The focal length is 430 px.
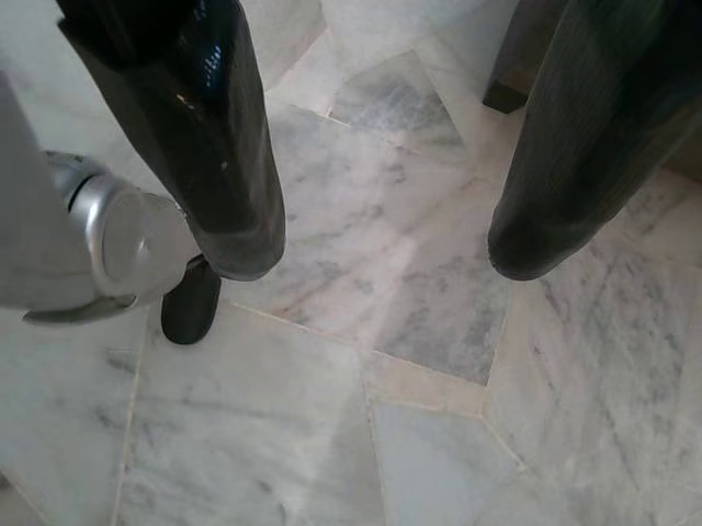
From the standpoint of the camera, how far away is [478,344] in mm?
645

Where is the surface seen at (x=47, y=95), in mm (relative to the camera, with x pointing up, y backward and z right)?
(240, -596, -427)

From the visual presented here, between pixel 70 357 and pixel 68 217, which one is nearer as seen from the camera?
pixel 68 217

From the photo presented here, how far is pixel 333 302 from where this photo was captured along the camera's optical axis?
0.62 m

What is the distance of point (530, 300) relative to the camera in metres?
0.67

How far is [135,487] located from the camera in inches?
21.70

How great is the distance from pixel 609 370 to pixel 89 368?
0.76 m

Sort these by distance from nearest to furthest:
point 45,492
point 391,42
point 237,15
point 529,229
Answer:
point 237,15, point 529,229, point 45,492, point 391,42

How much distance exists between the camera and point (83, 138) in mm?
595

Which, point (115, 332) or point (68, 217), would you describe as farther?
point (115, 332)

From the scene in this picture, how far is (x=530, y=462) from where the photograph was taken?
2.077ft

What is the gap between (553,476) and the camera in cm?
63.6

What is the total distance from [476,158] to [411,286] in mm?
234

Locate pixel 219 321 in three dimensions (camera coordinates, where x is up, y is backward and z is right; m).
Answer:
(-0.074, -0.594, -0.184)

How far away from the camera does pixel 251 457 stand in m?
0.58

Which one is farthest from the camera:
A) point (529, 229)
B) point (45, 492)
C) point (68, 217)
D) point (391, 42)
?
point (391, 42)

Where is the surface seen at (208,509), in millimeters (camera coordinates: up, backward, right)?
(-315, -560, -189)

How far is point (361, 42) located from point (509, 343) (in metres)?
0.53

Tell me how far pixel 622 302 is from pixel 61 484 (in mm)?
848

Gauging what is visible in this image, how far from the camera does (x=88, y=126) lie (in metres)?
0.60

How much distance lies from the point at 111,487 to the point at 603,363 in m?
0.73

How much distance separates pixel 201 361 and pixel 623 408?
641 mm

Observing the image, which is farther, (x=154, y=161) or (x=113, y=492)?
(x=113, y=492)
